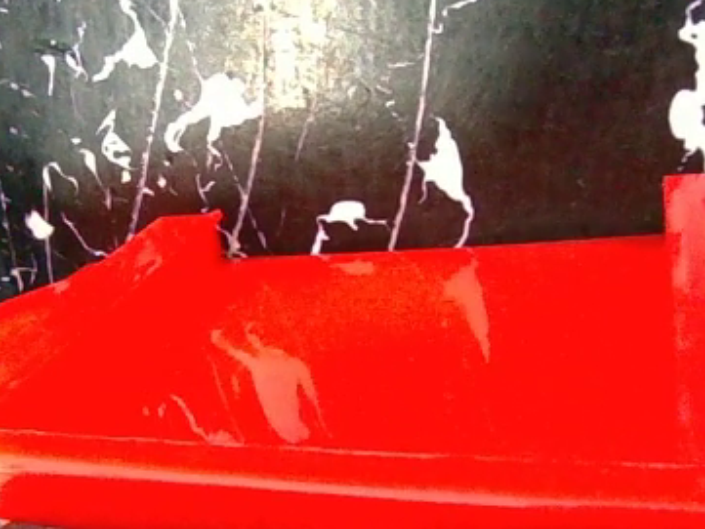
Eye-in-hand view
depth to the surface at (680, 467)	0.072 metres
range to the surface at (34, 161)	0.159 metres
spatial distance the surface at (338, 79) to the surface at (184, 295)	0.045 metres
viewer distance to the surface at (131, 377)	0.102 metres
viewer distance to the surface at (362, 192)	0.140 metres
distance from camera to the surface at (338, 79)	0.132 metres
